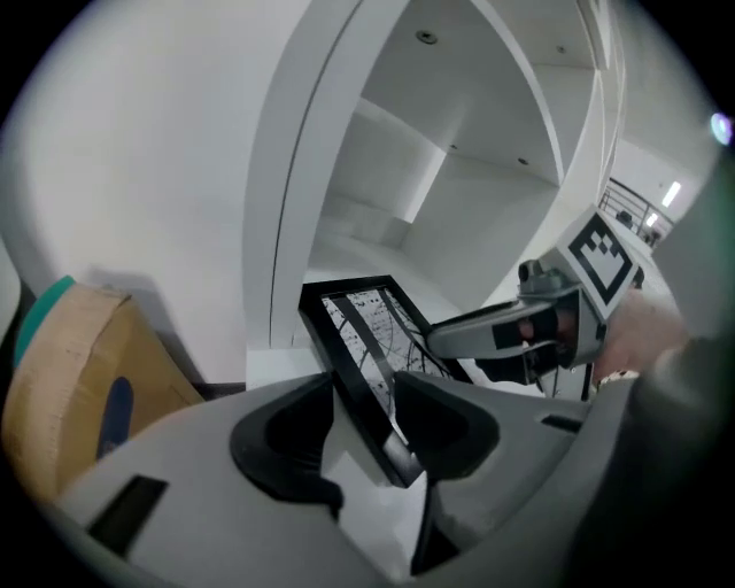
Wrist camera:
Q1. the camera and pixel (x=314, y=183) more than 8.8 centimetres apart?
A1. nope

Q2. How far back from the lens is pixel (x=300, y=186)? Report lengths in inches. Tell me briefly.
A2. Looking through the camera, pixel (x=300, y=186) is about 2.4 inches away.

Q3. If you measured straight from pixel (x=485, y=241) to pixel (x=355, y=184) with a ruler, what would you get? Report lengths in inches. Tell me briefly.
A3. The segment joining pixel (x=485, y=241) and pixel (x=355, y=184) has a length of 9.6 inches.

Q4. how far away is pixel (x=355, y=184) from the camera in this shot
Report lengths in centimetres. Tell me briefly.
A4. The distance between the lens and pixel (x=355, y=184) is 29.2 centimetres.

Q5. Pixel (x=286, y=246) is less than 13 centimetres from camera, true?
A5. yep

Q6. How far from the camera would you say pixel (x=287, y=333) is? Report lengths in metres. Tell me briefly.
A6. Measured from the camera, pixel (x=287, y=333) is 0.111 metres away.

